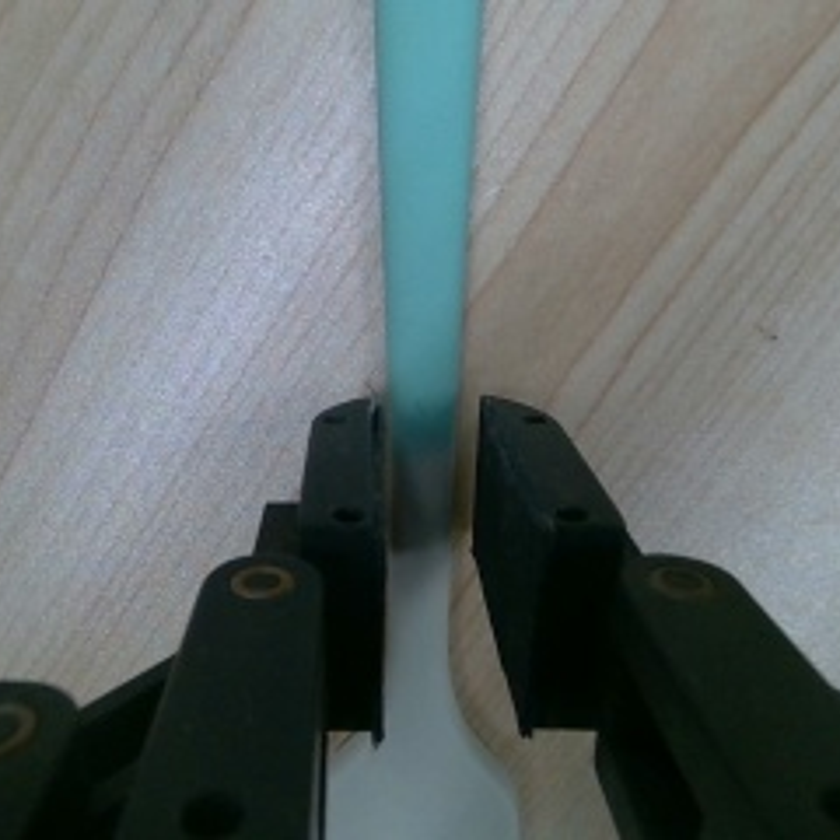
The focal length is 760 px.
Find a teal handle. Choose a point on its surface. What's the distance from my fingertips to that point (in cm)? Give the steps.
Where the fingertips would meet: at (415, 470), depth ≈ 11.4 cm
Teal handle: at (425, 271), depth ≈ 10.6 cm
Ahead = object depth − fingertip depth = 10.6 − 11.4 = -0.8 cm
Right of the fingertips ≈ 0.1 cm
Down from the fingertips ≈ -2.8 cm
Distance = √(ahead² + right² + down²) = √((-0.8)² + 0.1² + (-2.8)²) = 2.9 cm
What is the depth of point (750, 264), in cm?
10.6
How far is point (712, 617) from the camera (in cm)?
6.5
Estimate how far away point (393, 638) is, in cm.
10.1
